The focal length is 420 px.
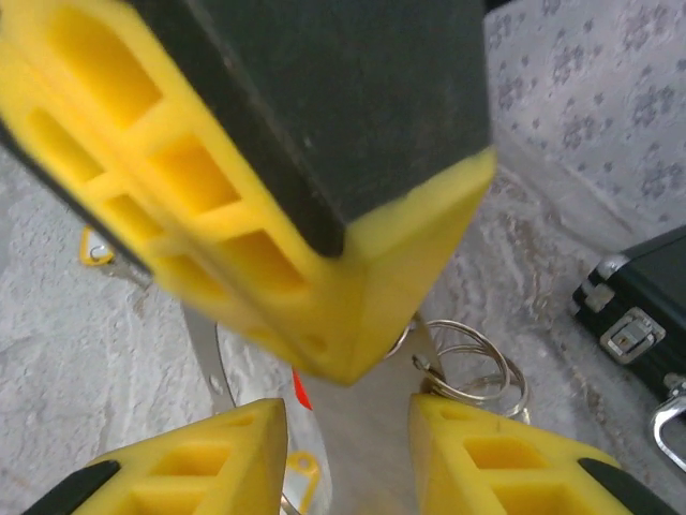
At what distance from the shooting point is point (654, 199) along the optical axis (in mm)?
505

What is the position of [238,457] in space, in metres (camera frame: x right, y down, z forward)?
(-0.017, 0.032, 0.066)

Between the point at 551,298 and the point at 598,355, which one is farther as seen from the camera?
the point at 551,298

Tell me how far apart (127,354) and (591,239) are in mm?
439

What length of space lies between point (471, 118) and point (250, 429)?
6.3cm

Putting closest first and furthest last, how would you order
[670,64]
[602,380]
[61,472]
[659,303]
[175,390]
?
[61,472] < [175,390] < [659,303] < [602,380] < [670,64]

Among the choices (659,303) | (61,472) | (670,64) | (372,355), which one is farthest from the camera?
(670,64)

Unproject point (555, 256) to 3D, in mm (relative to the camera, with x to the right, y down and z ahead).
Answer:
(204, -1, 403)

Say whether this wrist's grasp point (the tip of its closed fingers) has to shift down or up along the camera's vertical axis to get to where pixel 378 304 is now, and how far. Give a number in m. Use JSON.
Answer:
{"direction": "up", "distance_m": 0.030}

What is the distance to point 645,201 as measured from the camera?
0.513 meters

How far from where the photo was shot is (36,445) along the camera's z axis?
0.690 ft

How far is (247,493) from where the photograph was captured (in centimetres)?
6.2

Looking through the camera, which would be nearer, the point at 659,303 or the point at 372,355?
the point at 372,355

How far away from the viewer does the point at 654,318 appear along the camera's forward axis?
0.285 m

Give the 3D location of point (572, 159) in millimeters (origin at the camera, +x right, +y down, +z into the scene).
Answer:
(312, -135, 567)

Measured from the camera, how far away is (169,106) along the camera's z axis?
0.036 m

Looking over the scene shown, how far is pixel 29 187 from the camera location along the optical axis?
0.338 metres

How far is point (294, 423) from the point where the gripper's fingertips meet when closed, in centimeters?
16.4

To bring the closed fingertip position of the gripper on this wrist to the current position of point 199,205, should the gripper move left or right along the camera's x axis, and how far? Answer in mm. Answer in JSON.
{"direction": "left", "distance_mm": 17}

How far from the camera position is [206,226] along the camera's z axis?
4.6cm

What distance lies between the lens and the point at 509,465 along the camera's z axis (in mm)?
72

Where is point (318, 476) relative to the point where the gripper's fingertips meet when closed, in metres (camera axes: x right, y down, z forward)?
(-0.015, 0.083, 0.131)

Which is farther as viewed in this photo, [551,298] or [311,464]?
[551,298]

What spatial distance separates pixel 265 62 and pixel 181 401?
0.808 ft

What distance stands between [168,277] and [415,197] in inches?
1.48

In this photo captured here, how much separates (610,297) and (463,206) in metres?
0.314

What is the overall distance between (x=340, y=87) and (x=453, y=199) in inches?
0.85
